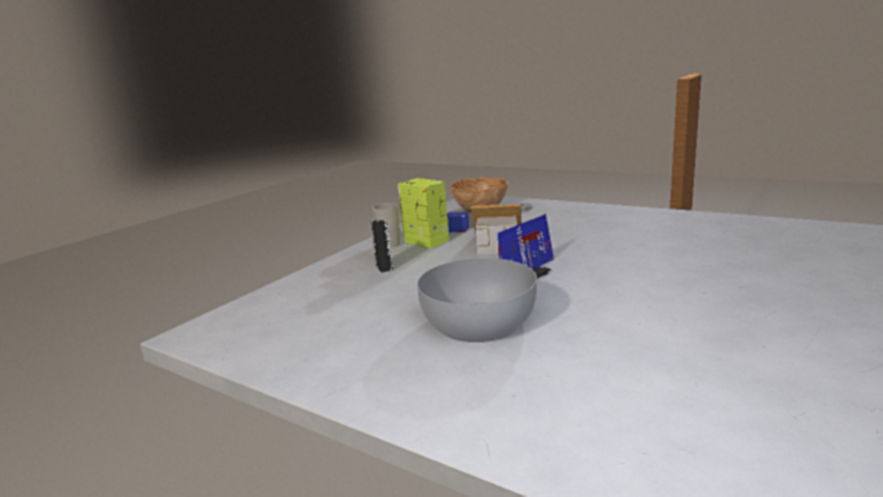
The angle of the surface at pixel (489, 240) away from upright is 0 deg.
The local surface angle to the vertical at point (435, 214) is 0 deg.
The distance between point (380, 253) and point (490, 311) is 34.0 centimetres.
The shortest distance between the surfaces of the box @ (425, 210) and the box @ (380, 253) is 10.4 centimetres.
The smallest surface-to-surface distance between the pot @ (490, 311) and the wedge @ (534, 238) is 6.7 centimetres.
